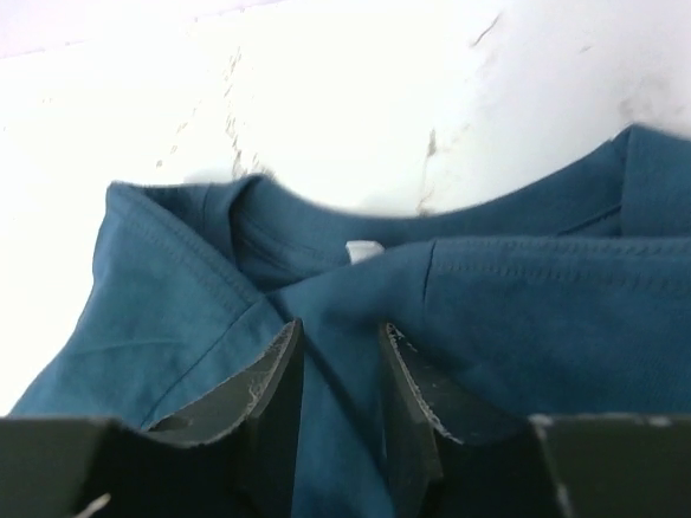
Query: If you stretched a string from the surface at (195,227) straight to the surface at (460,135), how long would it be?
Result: 0.11 metres
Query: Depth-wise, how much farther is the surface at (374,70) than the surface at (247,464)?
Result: 0.10 metres
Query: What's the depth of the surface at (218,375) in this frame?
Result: 0.16 metres
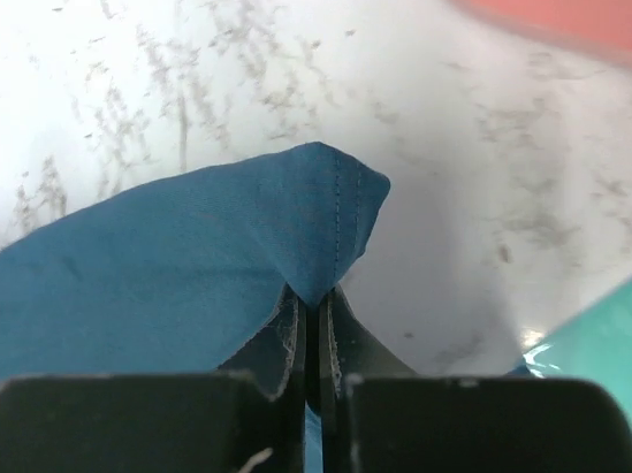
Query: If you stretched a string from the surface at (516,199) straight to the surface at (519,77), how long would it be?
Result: 0.08 metres
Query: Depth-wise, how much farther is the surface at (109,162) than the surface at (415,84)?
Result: 0.09 metres
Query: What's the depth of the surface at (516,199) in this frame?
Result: 0.28 metres
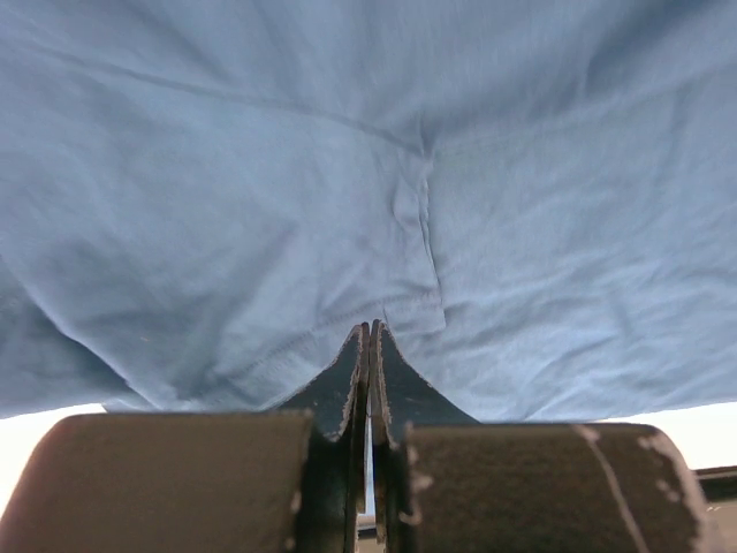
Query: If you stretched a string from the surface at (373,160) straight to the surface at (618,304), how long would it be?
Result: 0.14 metres
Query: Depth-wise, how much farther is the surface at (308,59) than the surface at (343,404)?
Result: 0.08 metres
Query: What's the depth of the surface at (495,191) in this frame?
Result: 0.19 metres
